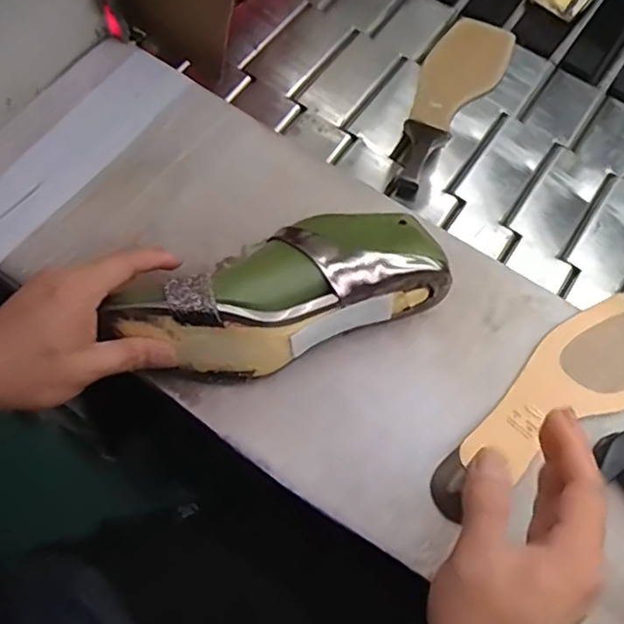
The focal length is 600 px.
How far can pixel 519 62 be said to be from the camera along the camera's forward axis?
26.47 inches

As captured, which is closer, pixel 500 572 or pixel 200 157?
pixel 500 572

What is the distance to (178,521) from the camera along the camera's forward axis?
1.870 ft

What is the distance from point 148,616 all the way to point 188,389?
0.654 feet

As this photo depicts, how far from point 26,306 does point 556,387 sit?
390 mm

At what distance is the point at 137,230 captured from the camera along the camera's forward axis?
1.658 ft

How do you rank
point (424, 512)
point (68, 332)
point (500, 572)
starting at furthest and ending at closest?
1. point (424, 512)
2. point (68, 332)
3. point (500, 572)

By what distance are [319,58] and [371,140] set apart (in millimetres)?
117

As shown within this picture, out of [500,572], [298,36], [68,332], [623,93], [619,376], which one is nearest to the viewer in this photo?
[500,572]

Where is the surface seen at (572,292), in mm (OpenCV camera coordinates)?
(249, -18, 574)

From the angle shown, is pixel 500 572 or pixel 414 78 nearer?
pixel 500 572

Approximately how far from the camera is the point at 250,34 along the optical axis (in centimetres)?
66.2

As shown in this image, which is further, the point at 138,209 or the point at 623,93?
the point at 623,93

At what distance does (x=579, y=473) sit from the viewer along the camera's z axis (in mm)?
327

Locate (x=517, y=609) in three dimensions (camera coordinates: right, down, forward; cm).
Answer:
(10.0, 14.4, 29.1)

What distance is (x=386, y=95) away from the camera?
655 mm

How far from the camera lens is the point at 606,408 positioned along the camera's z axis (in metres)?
0.467

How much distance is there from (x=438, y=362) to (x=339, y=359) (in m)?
0.080

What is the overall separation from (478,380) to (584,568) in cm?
19.2

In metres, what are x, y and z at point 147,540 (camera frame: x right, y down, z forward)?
(-0.152, 0.211, 0.557)

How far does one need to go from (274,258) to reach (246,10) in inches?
15.15

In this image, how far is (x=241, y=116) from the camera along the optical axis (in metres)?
0.557

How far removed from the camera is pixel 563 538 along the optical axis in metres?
0.308
